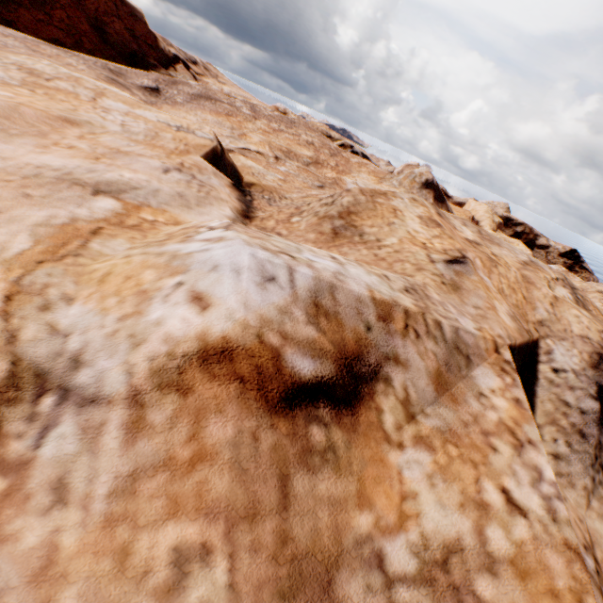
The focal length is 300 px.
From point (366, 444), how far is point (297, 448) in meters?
0.78

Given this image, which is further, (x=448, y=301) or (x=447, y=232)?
(x=447, y=232)

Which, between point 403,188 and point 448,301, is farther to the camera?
point 403,188

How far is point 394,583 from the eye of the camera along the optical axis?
2354mm

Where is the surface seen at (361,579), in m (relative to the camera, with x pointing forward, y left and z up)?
(2.24, -0.44, -2.07)

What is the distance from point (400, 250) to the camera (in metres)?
5.89

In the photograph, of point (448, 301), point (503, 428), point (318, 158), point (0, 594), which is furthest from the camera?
point (318, 158)

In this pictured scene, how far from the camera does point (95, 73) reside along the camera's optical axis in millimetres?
12453

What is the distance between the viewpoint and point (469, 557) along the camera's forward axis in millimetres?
2521

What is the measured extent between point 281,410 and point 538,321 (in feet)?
20.7

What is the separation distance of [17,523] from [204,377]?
1438mm

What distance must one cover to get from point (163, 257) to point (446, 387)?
3621mm

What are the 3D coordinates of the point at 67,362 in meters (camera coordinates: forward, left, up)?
(2.65, 2.06, -0.53)

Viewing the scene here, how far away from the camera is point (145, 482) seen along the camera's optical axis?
2.08 m

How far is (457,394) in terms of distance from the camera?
12.0 ft

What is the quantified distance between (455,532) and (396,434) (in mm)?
885

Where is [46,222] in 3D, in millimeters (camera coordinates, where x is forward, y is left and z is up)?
(3838, 3244, 1001)

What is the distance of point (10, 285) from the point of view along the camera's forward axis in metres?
3.01

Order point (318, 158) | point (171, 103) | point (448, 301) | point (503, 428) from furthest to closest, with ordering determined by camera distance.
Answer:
point (318, 158) → point (171, 103) → point (448, 301) → point (503, 428)

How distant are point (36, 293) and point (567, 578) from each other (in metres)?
5.42

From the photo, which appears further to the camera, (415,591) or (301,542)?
(415,591)

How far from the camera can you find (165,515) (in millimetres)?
1979

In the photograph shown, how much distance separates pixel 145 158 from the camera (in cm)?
660
